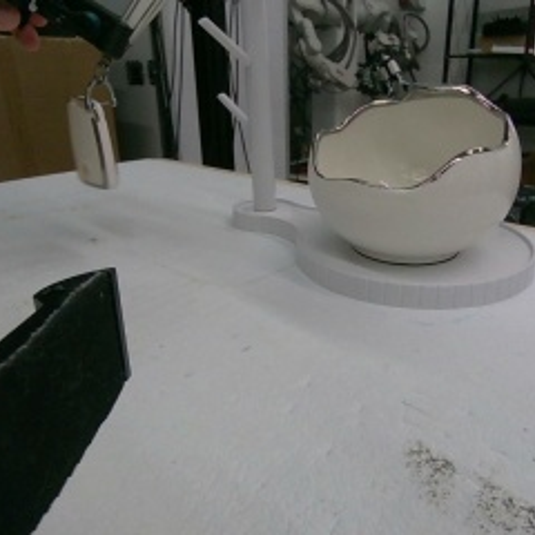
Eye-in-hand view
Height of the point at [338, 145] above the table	8.1 cm
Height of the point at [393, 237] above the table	3.8 cm
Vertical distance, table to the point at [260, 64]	13.4 cm
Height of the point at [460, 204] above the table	6.1 cm
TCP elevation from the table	8.4 cm
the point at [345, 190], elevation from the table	6.5 cm
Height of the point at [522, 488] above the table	0.0 cm
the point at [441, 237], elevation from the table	3.9 cm
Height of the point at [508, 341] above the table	0.0 cm
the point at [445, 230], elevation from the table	4.4 cm
